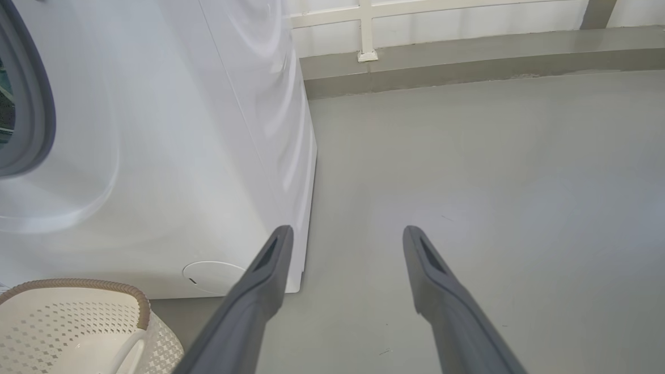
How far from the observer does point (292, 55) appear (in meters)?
0.502

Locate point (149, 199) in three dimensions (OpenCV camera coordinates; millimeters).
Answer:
(-189, 13, 288)

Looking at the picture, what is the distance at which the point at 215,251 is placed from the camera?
35.4 centimetres

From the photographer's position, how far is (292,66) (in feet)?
1.624

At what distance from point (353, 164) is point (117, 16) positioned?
20.89 inches

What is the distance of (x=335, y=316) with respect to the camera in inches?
16.36

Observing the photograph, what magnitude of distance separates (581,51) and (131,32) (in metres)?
1.138

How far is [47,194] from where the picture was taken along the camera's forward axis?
312mm

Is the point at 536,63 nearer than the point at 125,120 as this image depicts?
No

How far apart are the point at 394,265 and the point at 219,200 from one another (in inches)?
11.94

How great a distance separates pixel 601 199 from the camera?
48.8cm

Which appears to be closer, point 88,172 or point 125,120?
point 125,120

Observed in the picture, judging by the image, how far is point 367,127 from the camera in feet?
2.517

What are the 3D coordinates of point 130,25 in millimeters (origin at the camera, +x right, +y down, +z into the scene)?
(-130, -104, 176)

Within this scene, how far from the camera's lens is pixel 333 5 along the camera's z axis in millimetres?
850

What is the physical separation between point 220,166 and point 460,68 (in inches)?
33.70

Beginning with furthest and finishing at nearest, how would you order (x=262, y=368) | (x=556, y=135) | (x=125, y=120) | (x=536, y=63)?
(x=536, y=63), (x=556, y=135), (x=262, y=368), (x=125, y=120)
